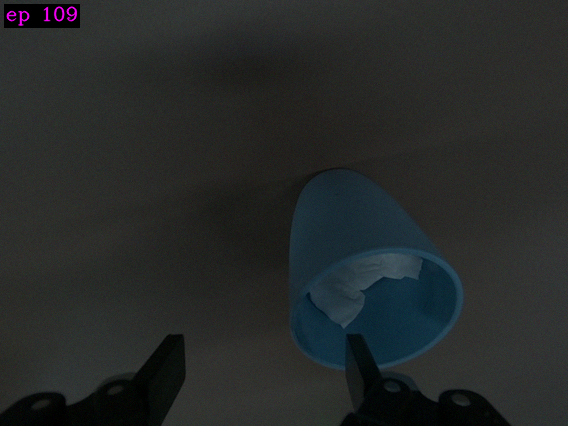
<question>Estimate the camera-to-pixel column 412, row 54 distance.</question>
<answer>0.19 metres</answer>
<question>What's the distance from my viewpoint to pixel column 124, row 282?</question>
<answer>0.27 metres</answer>
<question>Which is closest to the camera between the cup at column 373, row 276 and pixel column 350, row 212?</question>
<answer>pixel column 350, row 212</answer>
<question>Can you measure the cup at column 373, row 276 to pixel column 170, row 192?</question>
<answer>0.14 metres</answer>
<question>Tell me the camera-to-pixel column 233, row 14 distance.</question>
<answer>0.18 metres</answer>
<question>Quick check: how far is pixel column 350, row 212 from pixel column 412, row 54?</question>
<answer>0.10 metres</answer>
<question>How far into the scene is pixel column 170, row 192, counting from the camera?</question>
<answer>0.23 metres</answer>
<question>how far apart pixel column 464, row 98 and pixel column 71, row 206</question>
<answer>0.26 metres</answer>
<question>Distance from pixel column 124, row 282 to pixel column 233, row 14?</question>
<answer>0.20 metres</answer>
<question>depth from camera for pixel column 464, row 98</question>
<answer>0.21 metres</answer>
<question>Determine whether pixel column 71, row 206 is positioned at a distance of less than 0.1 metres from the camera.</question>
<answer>no</answer>
